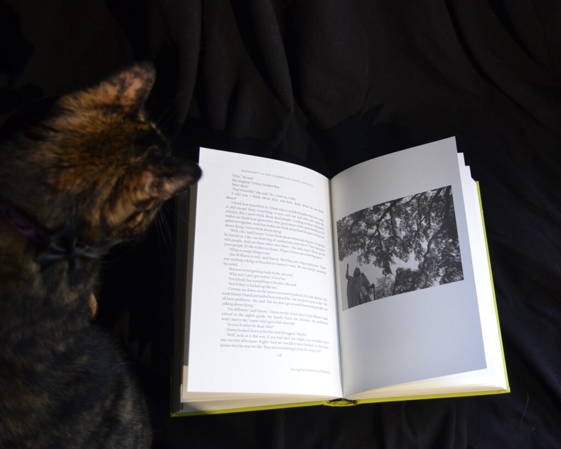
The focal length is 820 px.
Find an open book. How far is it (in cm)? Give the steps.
Position in the image: (334, 284)
Edge pixels: (177, 295), (488, 273)
Span in the image = √((488 − 177)² + (295 − 273)²) = 312 px
Actual span ≈ 27.9 cm
Distance = focal length × actual span ÷ span in the image = 820 × 27.9 ÷ 312 = 73.3 cm
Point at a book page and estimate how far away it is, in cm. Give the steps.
Position in the image: (405, 269)
Edge pixels: (402, 152), (407, 381)
Span in the image = √((407 − 402)² + (381 − 152)²) = 229 px
Actual span ≈ 20.6 cm
Distance = focal length × actual span ÷ span in the image = 820 × 20.6 ÷ 229 = 73.8 cm
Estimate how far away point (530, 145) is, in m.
0.852
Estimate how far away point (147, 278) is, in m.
0.795
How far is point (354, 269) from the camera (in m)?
0.755
